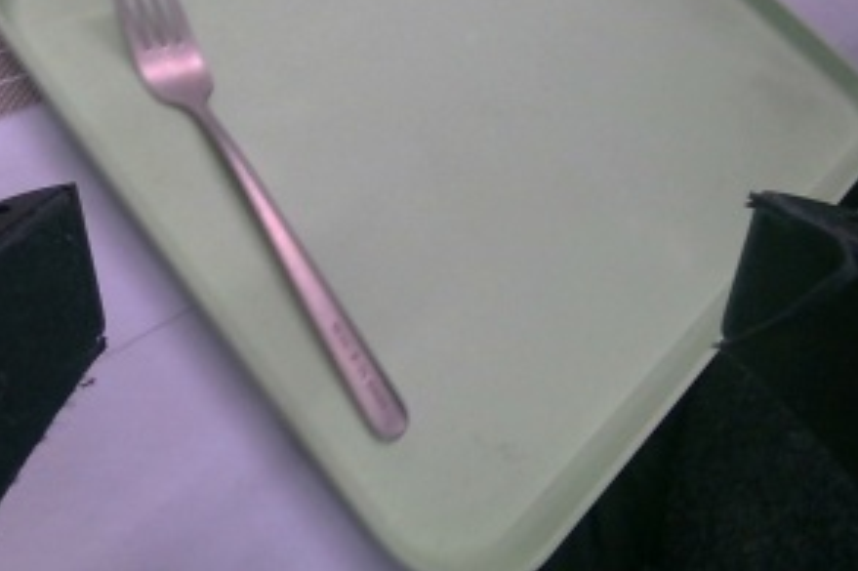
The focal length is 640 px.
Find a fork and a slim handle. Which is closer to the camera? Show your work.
Fork: pixel (174, 71), depth ≈ 22.5 cm
Slim handle: pixel (367, 382), depth ≈ 19.1 cm
Comparison: 19.1 < 22.5
Closer: slim handle
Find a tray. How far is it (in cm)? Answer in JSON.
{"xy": [516, 98], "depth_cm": 27.3}
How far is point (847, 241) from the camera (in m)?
0.07
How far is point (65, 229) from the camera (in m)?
0.08
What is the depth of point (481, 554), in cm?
17.6
